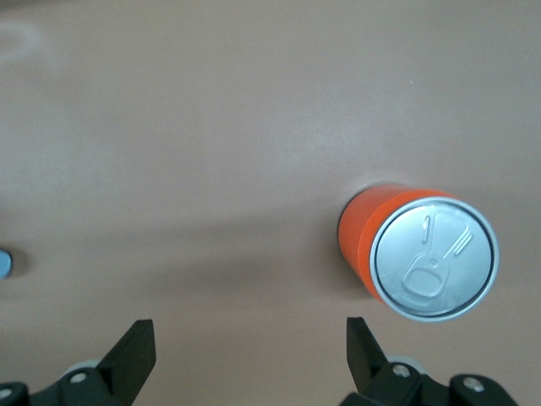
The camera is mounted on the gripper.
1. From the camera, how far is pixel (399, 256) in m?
0.423
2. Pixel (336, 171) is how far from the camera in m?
0.612
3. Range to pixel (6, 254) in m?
0.643
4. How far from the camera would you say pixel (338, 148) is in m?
0.608
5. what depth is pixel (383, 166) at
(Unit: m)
0.607
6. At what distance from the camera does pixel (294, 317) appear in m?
0.645
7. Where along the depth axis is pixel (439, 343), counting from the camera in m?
0.636
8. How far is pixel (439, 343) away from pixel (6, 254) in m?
0.873
